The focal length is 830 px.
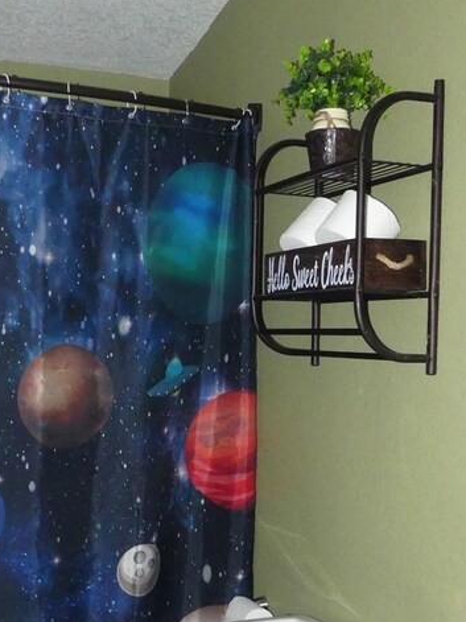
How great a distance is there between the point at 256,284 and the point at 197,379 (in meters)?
0.31

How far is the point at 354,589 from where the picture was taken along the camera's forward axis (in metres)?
1.70

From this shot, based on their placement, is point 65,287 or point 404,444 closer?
point 404,444

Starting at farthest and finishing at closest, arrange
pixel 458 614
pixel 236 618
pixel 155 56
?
pixel 155 56, pixel 236 618, pixel 458 614

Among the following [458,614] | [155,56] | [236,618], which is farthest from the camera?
[155,56]

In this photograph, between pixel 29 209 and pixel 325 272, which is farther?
pixel 29 209

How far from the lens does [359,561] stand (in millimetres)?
1686

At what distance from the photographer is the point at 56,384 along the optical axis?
1970 mm

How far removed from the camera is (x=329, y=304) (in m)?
1.87

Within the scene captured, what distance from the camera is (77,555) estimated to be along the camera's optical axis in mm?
1984

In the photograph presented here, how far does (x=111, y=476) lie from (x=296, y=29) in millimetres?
1151

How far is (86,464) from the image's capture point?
6.54 feet

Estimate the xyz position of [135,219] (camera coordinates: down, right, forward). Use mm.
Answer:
(-222, -242, 2055)

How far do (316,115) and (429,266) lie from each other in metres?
0.38

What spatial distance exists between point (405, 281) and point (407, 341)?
16 centimetres

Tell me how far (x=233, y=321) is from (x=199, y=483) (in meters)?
0.43

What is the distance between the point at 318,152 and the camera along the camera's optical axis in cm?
164

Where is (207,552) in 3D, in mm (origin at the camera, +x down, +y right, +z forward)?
(633, -65, 2121)

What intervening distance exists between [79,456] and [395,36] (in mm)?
1157

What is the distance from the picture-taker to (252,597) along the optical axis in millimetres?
2156

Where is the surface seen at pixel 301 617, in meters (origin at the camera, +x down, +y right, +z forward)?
(0.67, 0.15, 1.77)

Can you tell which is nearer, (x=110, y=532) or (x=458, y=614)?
(x=458, y=614)

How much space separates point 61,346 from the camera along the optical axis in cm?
198
